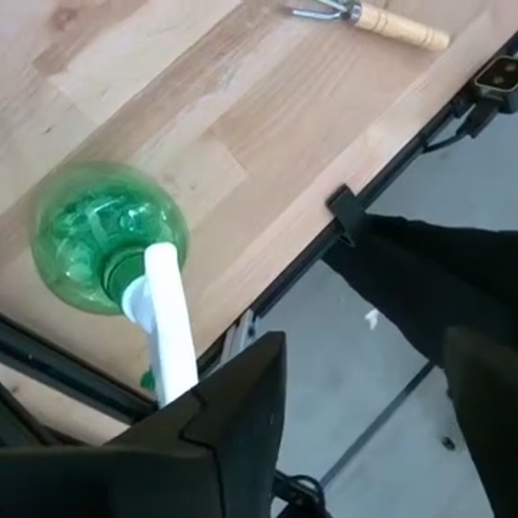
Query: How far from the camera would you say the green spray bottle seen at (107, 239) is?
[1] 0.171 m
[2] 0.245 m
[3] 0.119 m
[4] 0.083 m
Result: 2
